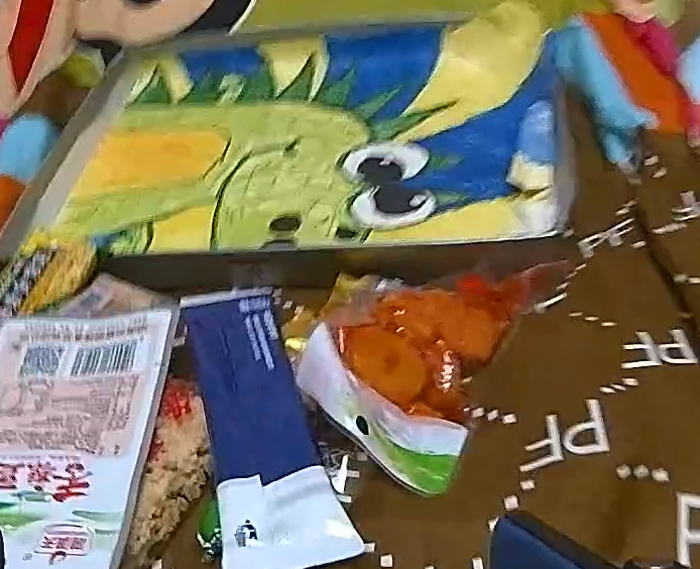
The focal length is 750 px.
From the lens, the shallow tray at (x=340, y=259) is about 15.3 in away.
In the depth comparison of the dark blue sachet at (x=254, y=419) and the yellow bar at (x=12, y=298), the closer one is the dark blue sachet.
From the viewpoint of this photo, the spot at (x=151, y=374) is 12.4 in away.
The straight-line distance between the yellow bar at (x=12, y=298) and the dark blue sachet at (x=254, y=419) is 7.7 in.
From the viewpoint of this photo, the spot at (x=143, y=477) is 10.8 in away.
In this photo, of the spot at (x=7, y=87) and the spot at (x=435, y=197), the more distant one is the spot at (x=7, y=87).
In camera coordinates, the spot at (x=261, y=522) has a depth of 9.2 in.
